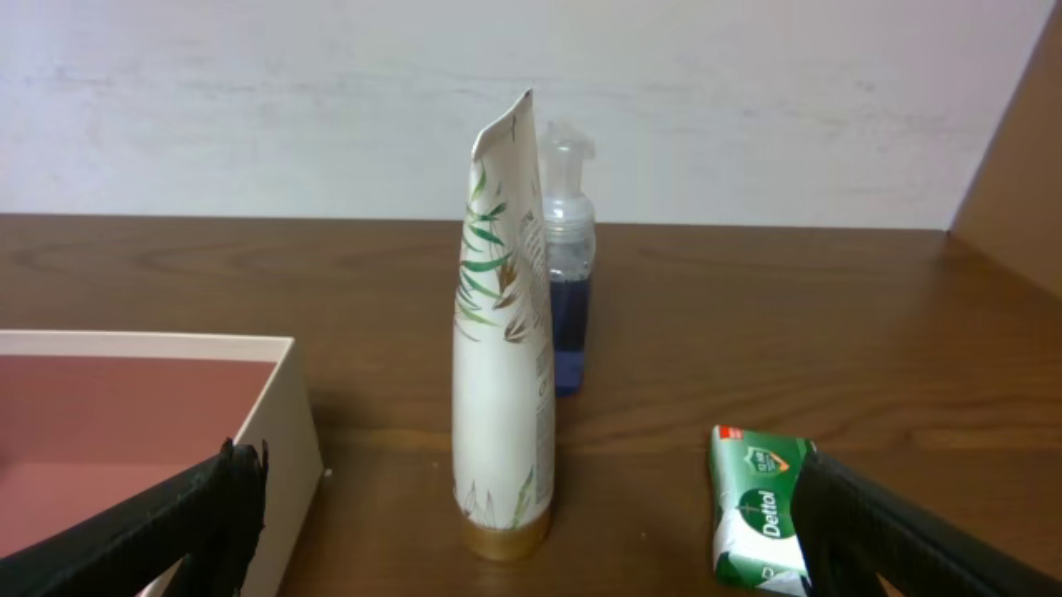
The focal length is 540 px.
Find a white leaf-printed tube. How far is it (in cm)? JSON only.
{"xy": [503, 342], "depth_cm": 20.1}
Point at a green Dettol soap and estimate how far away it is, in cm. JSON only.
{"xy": [757, 458], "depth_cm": 29.0}
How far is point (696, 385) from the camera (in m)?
0.38
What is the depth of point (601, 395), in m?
0.37
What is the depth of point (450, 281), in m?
0.49
